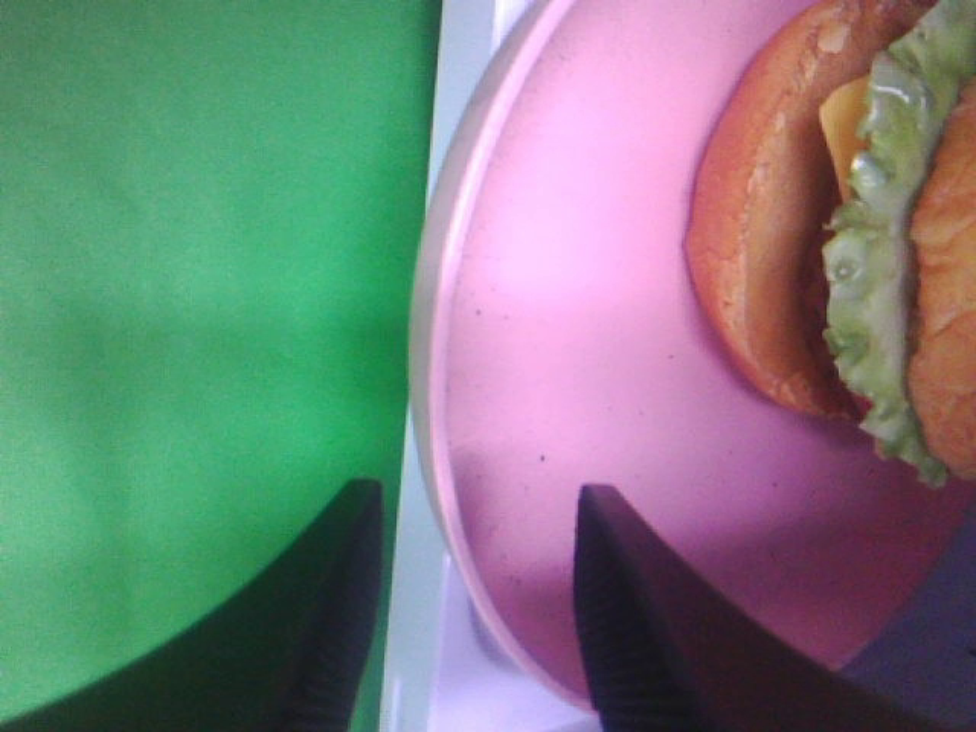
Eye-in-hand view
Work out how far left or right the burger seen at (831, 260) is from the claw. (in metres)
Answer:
right by 0.071
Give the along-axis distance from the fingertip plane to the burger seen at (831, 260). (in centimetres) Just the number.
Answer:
4.9
